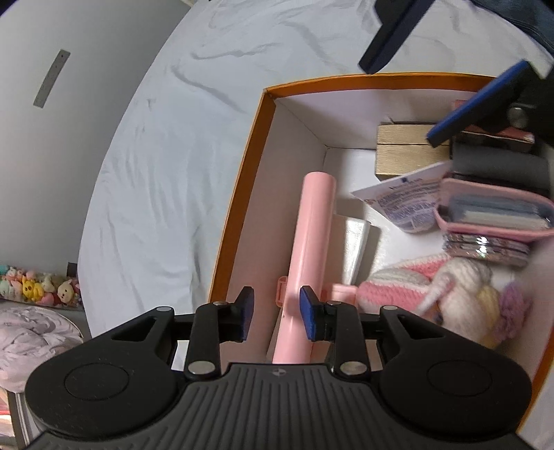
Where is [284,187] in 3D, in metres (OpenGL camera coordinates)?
(0.001, 0.039, -0.230)

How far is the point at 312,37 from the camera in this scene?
1.084 feet

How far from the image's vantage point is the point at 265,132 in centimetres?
19.7

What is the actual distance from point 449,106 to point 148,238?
0.564 meters

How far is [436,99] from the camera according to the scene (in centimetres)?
13.3

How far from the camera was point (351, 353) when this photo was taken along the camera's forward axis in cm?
6.6

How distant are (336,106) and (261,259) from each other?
142 millimetres

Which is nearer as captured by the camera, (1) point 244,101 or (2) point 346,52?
(2) point 346,52

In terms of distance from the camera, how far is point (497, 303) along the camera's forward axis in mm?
109

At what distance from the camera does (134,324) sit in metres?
0.078

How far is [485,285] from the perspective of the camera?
117 millimetres

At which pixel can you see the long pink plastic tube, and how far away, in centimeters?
[313,242], 18.9 centimeters

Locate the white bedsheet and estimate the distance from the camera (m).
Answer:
(166, 173), 0.508 m

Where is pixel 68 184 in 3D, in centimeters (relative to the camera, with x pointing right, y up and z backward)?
(-128.1, 27.6, -112.2)

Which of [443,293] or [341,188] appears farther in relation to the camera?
[341,188]

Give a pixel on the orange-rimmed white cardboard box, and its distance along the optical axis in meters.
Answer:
(242, 180), 0.190 meters

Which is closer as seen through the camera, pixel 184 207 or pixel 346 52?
pixel 346 52

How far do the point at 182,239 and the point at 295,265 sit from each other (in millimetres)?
292

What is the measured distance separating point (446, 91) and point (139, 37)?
1573 mm

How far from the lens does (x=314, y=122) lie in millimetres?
223
